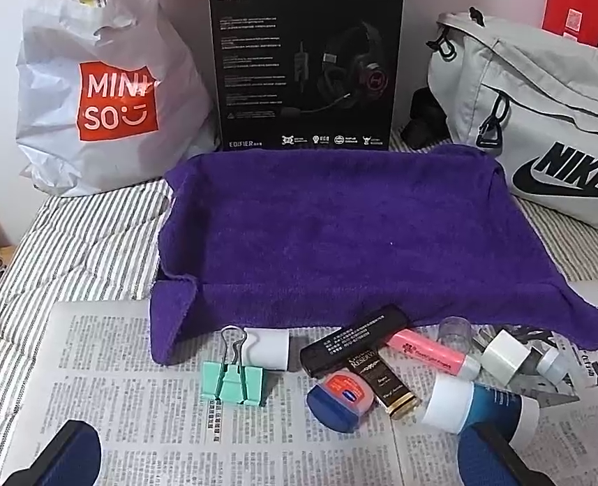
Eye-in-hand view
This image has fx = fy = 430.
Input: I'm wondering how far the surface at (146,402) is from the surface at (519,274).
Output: I get 33.1 cm.
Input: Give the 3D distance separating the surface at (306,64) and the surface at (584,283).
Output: Somewhere around 37.2 cm.
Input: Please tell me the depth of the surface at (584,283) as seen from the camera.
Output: Depth: 35.1 cm.
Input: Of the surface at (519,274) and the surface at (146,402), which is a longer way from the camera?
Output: The farther one is the surface at (519,274).
